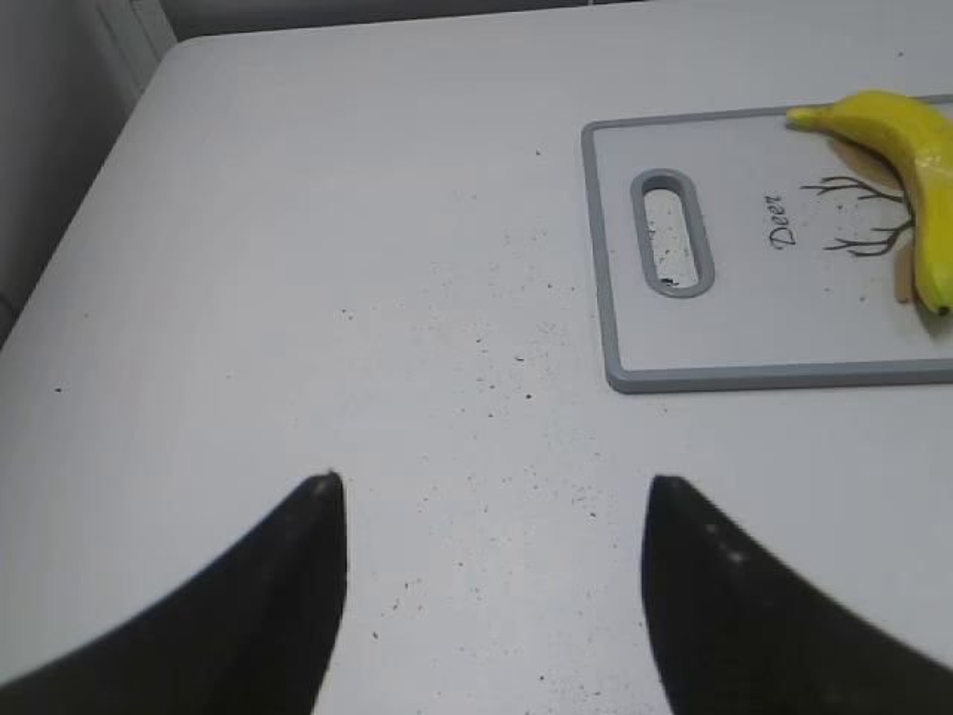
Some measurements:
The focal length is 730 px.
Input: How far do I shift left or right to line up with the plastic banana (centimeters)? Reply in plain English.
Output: Approximately 24.5 cm right.
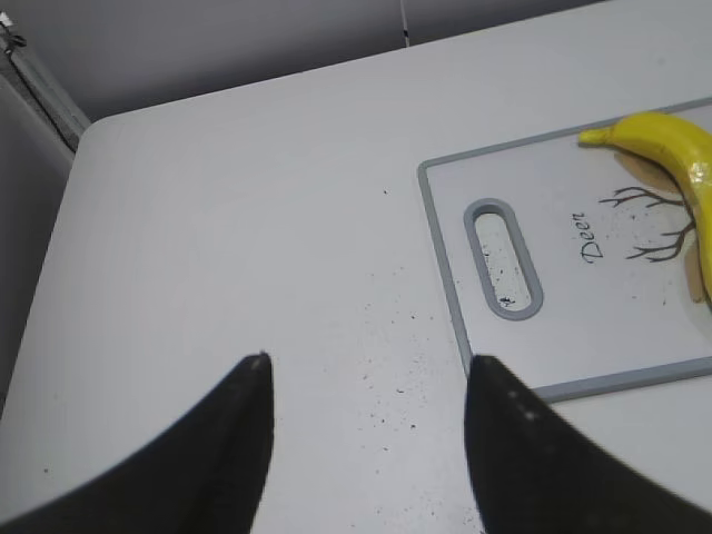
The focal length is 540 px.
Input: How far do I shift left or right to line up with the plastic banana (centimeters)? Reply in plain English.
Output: Approximately 22.6 cm right.
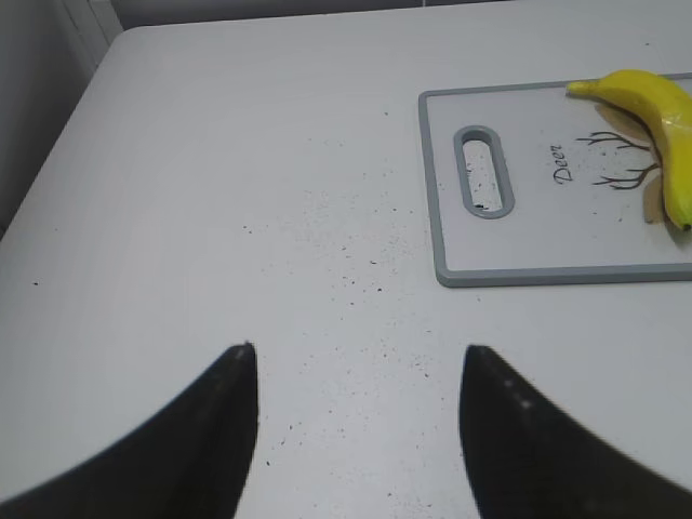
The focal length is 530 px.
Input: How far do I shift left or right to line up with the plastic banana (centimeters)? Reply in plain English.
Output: Approximately 24.5 cm right.
